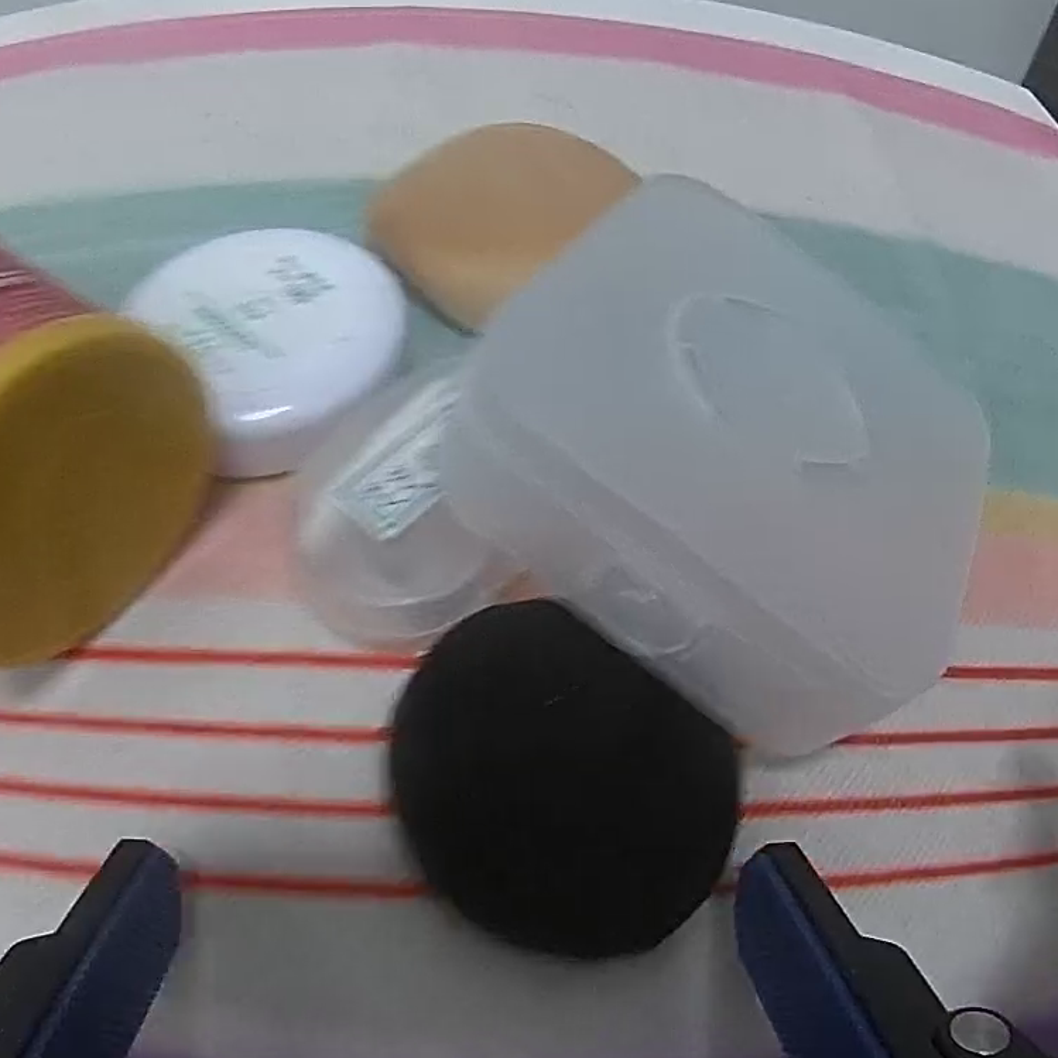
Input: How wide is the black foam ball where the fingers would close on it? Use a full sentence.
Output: The breadth of the black foam ball is about 0.053 metres.
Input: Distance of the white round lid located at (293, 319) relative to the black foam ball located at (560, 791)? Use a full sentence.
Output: The vector from the black foam ball located at (560, 791) to the white round lid located at (293, 319) has a length of 0.097 metres.
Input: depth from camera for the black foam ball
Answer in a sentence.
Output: The distance from the camera to the black foam ball comes out to 0.117 metres.
